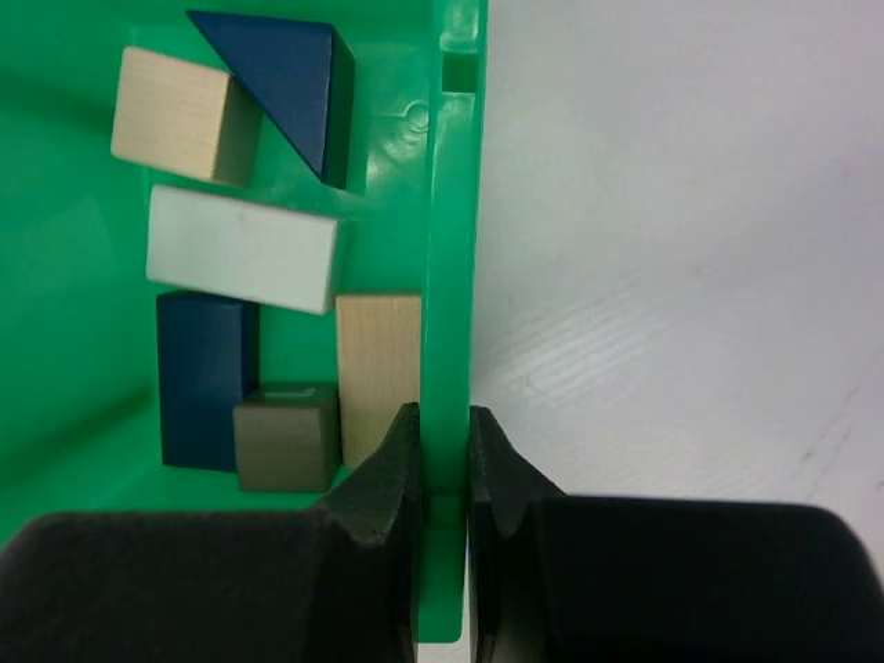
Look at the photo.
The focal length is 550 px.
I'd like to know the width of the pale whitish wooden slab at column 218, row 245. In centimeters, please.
3.2 centimeters
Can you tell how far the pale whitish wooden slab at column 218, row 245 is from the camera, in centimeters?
18.4 centimeters
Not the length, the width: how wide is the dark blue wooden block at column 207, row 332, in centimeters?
3.4 centimeters
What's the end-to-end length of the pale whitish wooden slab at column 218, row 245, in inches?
2.6 inches
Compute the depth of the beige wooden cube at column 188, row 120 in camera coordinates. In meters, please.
0.168 meters
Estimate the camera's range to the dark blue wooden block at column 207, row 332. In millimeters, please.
189 millimeters
